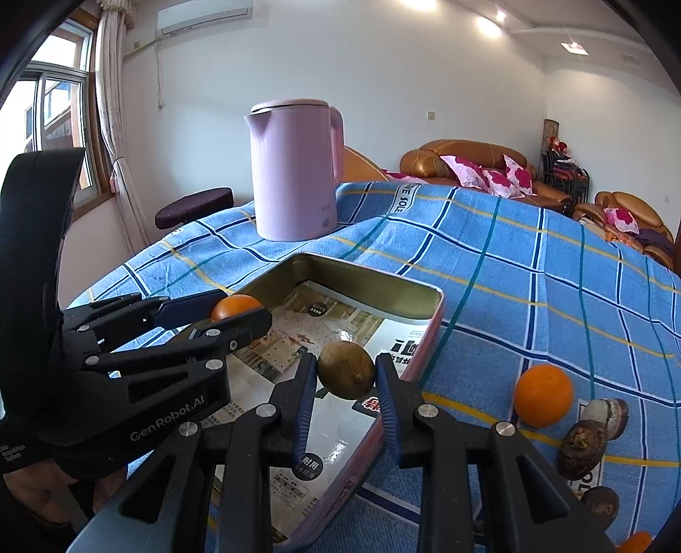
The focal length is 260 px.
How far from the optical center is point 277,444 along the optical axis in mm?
64

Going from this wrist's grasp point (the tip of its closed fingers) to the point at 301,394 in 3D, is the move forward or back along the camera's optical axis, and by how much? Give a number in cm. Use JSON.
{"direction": "back", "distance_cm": 4.4}

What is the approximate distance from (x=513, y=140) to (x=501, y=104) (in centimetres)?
54.7

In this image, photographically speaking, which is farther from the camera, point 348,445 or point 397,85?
point 397,85

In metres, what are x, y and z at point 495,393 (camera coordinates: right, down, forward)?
(0.111, 0.073, 0.157)

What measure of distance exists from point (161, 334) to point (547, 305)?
413 mm

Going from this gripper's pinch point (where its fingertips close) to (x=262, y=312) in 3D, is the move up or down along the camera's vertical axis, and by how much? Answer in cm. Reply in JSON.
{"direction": "up", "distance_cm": 2.5}

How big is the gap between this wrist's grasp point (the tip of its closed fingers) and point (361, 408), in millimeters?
51

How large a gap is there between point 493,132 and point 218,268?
3.482 m

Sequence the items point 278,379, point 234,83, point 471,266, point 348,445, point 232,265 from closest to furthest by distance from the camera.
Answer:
point 348,445 < point 278,379 < point 471,266 < point 232,265 < point 234,83

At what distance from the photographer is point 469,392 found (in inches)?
6.38

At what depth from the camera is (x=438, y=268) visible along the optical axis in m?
0.302

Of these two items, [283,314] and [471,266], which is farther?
[471,266]

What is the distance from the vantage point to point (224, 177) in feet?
5.961

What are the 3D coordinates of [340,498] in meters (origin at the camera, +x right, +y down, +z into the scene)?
(-0.002, 0.097, 0.096)

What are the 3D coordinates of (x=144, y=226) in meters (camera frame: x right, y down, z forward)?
(-1.495, -0.503, 1.502)

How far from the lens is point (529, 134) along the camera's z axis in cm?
251.7

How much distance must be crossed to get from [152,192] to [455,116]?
119.76 inches

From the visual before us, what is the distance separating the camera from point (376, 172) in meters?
1.063

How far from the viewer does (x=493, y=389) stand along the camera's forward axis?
0.161 m

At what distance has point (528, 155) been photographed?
2.686 m

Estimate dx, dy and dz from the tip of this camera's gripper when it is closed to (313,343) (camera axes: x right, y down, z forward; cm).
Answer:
(-2.6, 0.5, 8.4)

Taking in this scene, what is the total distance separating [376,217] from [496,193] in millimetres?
2141

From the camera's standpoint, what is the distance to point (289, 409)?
77 millimetres

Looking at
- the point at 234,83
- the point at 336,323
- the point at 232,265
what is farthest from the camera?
the point at 234,83

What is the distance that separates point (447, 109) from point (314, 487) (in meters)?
3.068

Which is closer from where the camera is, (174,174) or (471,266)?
(471,266)
